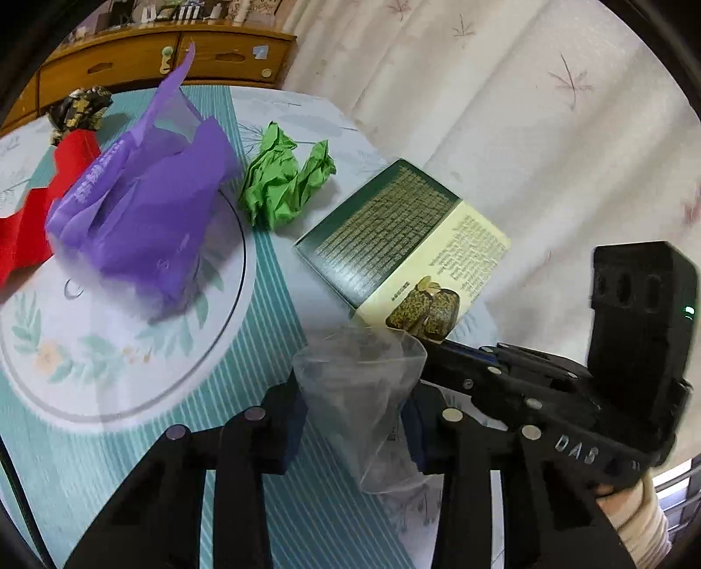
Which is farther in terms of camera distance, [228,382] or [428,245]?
[428,245]

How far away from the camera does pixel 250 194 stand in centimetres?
14.8

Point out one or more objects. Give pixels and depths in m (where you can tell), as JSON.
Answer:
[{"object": "clear wrapper", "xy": [364, 394]}, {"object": "purple bag", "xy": [145, 206], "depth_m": 0.084}]

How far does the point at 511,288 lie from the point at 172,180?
0.33 meters

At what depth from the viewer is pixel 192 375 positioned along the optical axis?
0.355 feet

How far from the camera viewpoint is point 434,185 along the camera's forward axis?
0.472 ft

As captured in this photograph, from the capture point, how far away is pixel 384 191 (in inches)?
5.65

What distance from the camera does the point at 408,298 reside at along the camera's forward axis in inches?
5.18

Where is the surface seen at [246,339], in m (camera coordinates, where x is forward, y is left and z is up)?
(0.130, 0.052, -0.022)

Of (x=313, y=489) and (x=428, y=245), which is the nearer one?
(x=313, y=489)

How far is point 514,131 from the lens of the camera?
0.705 ft

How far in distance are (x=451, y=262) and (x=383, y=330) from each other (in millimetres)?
53

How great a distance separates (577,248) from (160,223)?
0.33 m

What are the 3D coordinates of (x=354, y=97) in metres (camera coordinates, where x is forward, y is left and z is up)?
(0.399, -0.010, 0.365)

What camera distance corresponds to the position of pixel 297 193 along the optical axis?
0.16 metres

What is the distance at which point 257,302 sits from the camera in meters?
0.14

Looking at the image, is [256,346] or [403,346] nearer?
[403,346]

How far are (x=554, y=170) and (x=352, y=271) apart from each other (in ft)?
0.85
